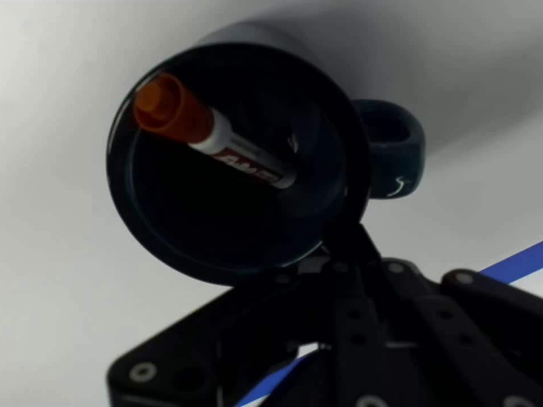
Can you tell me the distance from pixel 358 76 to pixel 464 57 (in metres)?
0.056

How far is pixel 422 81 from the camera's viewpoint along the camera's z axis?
23.1cm

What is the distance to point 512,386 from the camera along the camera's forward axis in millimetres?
74

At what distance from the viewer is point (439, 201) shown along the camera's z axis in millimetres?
270

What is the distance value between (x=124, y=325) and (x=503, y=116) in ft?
0.998

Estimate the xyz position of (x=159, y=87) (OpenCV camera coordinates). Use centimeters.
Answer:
(-3.4, -3.6, 12.7)

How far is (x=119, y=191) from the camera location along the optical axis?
15.9cm

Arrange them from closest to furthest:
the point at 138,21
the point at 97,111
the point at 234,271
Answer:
1. the point at 234,271
2. the point at 138,21
3. the point at 97,111

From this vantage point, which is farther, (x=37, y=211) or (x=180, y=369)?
(x=37, y=211)

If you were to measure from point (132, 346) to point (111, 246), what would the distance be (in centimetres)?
10.2

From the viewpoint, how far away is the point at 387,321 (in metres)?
0.120

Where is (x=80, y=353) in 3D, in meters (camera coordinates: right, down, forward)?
(-0.160, 0.126, 0.345)

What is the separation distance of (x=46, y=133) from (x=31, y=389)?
0.842ft

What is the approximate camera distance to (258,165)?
7.17 inches

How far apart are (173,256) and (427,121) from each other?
0.164 meters

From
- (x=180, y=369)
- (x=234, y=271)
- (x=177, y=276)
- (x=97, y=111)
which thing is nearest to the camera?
(x=180, y=369)

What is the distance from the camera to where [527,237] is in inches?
11.19

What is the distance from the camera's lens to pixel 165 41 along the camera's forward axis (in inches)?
8.63

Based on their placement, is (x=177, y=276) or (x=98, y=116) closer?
(x=98, y=116)

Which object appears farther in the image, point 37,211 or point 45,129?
point 37,211

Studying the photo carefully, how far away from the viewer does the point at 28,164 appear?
0.839 ft

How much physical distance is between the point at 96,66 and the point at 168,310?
0.184m

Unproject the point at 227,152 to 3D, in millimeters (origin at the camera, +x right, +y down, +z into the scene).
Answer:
(-17, -20, 163)
